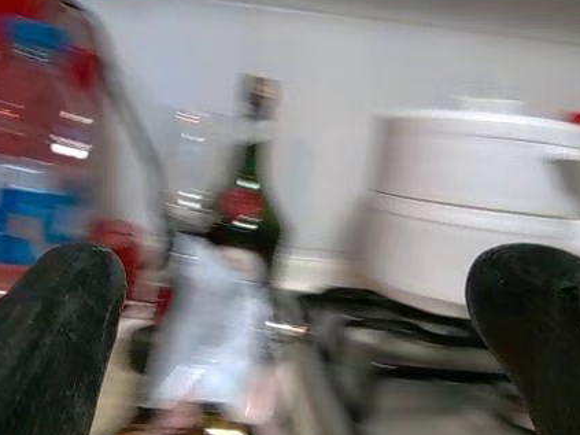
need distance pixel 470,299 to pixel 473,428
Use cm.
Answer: approx 28.8 centimetres
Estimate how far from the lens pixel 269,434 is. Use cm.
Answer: Depth: 25.2 centimetres.
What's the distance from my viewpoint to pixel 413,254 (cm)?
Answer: I'd say 48.5 centimetres.
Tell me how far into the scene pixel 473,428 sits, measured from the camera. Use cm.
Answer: Roughly 35.3 centimetres from the viewpoint.
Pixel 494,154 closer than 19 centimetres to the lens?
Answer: Nope
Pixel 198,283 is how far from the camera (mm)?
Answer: It's 274 millimetres away.
